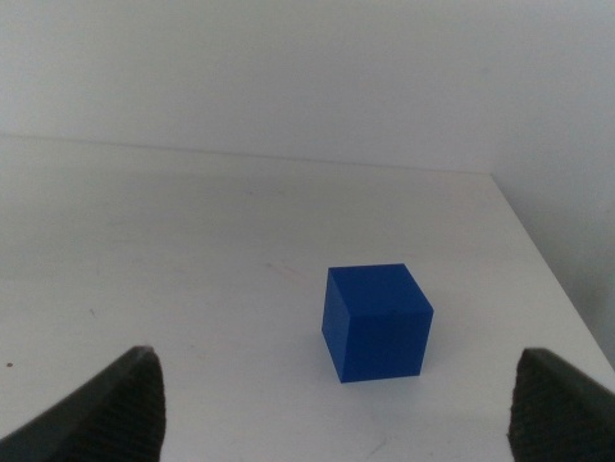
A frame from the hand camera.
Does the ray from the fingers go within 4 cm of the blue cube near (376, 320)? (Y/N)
N

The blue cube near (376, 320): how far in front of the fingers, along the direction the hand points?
Looks like 19.0 cm.

